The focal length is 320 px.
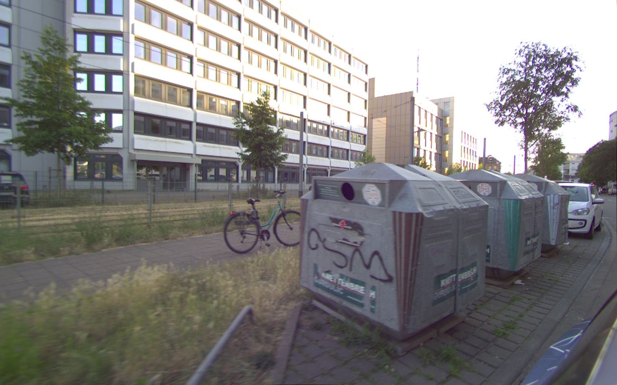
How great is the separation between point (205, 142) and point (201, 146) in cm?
84

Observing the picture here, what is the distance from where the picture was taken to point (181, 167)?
31.9 m

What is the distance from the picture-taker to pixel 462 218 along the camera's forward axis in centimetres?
301

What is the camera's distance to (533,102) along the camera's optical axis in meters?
11.7

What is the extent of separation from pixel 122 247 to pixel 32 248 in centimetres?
131

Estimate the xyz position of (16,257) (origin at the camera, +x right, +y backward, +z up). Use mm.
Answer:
(-4550, -5047, -1041)

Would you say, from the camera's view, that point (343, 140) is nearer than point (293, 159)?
No

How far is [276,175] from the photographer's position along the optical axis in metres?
41.4

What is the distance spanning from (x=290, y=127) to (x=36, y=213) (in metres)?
33.9

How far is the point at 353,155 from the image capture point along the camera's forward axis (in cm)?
5641

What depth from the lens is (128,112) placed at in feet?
89.4

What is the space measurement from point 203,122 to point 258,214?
97.1 feet

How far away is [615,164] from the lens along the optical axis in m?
57.8

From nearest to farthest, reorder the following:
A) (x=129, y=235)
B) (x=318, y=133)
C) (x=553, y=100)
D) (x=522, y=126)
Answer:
1. (x=129, y=235)
2. (x=553, y=100)
3. (x=522, y=126)
4. (x=318, y=133)

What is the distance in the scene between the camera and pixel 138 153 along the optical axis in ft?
88.0

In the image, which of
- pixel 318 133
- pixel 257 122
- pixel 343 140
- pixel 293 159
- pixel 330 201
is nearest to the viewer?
pixel 330 201

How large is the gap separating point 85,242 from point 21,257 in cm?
113

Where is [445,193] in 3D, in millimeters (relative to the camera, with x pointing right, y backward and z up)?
(1333, -3007, -44)

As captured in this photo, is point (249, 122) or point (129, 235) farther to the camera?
point (249, 122)

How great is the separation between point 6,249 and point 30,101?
14539 mm

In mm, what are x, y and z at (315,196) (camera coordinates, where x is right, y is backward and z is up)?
(116, -3430, -81)

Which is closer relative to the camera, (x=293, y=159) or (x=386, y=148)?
(x=293, y=159)

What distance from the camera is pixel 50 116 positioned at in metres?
14.5
